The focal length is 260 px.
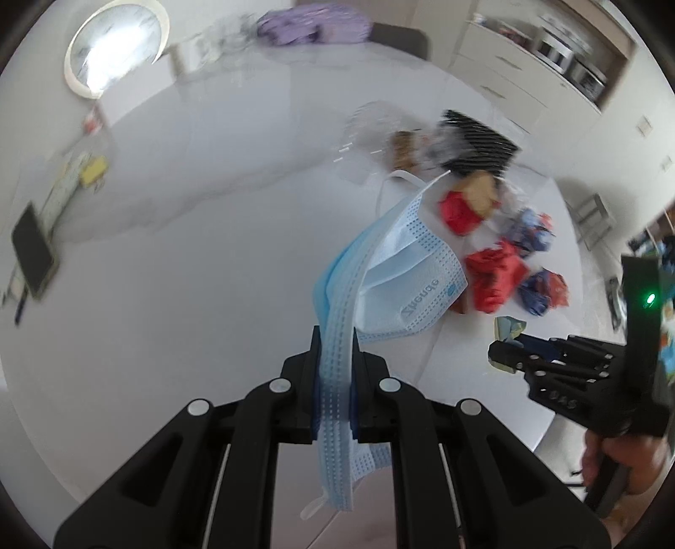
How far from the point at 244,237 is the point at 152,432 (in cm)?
21.2

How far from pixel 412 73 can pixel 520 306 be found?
2.025 feet

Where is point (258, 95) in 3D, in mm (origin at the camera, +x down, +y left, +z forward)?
(-323, 135, 373)

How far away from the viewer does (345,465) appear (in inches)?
3.11

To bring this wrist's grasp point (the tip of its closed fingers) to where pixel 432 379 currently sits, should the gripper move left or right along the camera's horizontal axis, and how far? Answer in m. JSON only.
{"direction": "right", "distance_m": 0.089}

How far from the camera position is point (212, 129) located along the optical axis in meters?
0.322

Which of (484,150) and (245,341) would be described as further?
(484,150)

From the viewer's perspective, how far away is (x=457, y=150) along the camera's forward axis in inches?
12.24

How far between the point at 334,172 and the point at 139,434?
0.354 metres

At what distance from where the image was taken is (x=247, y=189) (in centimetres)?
27.3

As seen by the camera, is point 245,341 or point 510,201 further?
point 510,201

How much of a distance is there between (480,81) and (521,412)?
2.164 m

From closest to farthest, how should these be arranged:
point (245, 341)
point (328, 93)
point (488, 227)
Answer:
point (245, 341), point (488, 227), point (328, 93)

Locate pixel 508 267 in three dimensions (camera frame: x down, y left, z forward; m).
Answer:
(-0.008, -0.182, 0.225)

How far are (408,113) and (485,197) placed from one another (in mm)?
248

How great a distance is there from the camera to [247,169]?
287 millimetres

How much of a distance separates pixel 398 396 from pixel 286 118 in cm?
39.7

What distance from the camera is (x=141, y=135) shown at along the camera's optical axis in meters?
0.313

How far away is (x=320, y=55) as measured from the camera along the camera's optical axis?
1.627ft

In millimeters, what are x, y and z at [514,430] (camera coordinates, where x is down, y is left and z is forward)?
(165, -192, 188)

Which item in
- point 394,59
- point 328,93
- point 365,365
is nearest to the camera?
point 365,365

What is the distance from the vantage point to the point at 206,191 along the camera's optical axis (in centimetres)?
26.8

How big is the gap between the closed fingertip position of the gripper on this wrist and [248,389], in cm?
10.8

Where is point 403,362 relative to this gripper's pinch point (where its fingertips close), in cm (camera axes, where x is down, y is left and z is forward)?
(4.1, -6.2, 8.2)

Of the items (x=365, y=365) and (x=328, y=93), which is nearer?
(x=365, y=365)

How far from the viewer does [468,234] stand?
281mm

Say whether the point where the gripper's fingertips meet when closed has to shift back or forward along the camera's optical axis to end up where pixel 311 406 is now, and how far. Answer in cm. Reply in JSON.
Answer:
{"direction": "back", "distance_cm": 6.1}
